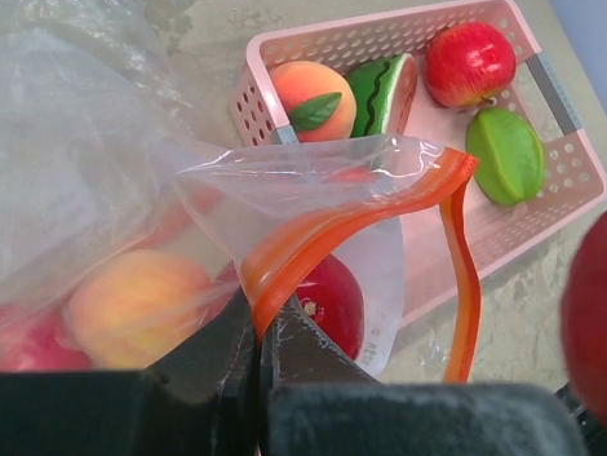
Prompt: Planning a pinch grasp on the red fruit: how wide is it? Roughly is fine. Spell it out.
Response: Eight centimetres

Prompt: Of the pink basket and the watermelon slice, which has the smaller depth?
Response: The watermelon slice

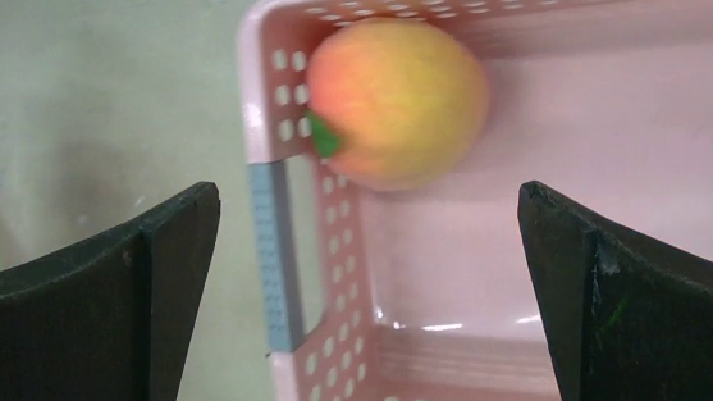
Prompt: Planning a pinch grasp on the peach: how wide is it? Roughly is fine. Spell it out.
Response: Eight centimetres

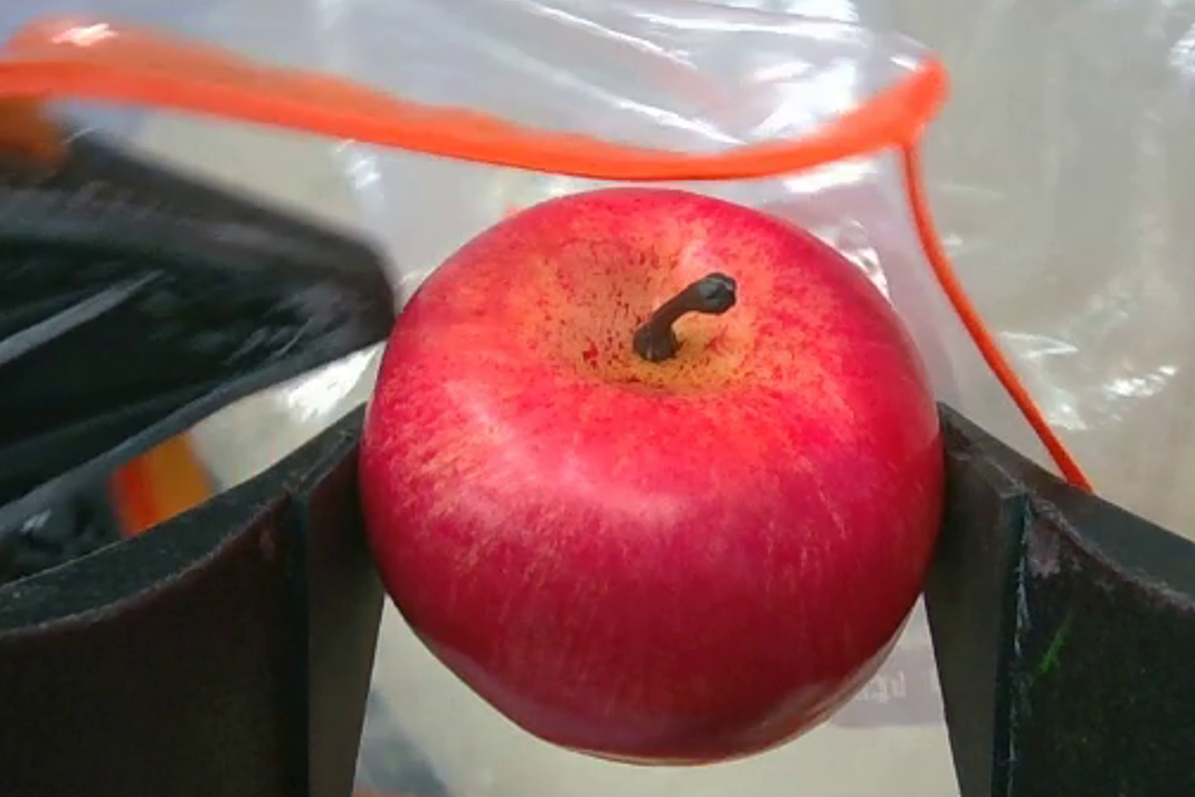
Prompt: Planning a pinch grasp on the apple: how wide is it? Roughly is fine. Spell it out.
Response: Seven centimetres

